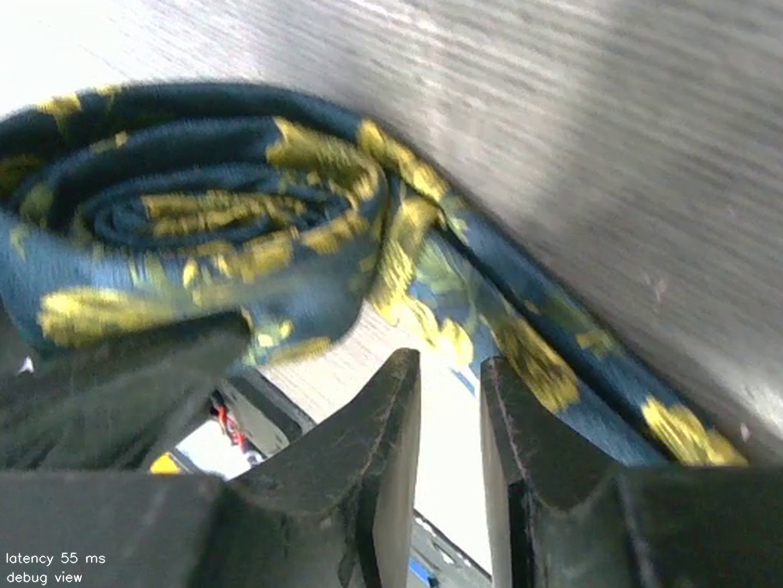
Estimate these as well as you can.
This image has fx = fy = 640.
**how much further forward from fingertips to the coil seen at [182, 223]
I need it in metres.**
0.012

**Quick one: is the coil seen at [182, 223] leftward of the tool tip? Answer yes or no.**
Yes

